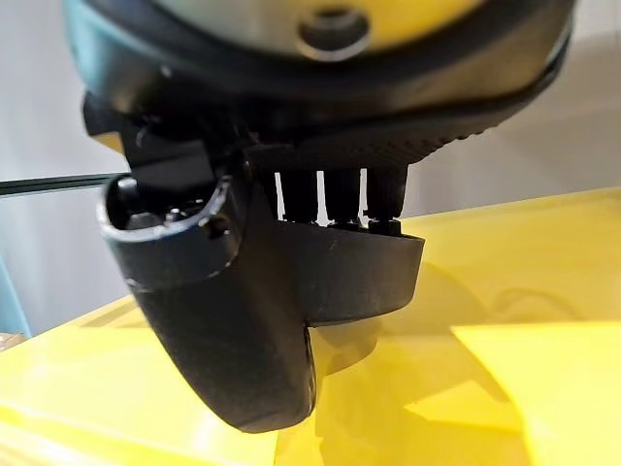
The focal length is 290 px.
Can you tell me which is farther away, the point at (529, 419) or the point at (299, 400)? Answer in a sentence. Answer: The point at (529, 419) is farther.
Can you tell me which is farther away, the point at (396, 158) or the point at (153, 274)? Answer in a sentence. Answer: The point at (396, 158) is farther.
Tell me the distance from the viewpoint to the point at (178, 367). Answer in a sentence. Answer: The depth is 6.1 cm.
